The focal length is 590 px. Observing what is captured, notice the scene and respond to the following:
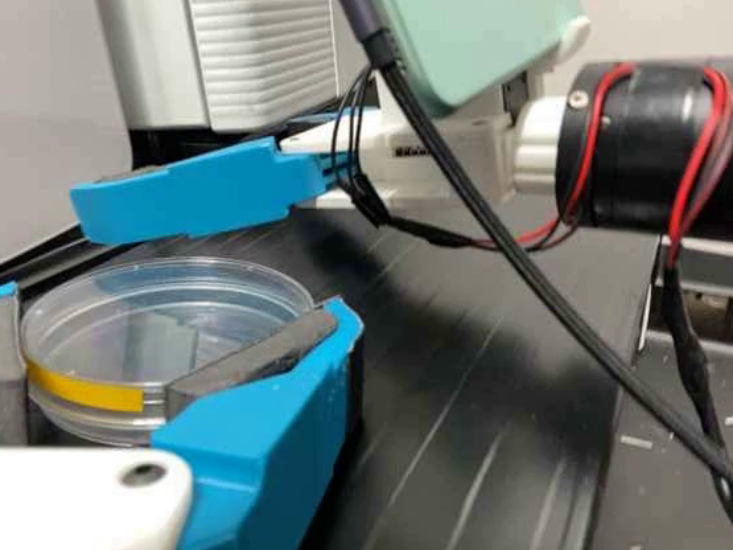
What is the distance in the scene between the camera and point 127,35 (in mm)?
480

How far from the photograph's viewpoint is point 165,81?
495mm

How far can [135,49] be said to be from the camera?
1.592 ft

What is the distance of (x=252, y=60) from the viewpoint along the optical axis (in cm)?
48.0

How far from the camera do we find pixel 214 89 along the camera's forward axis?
0.49 meters
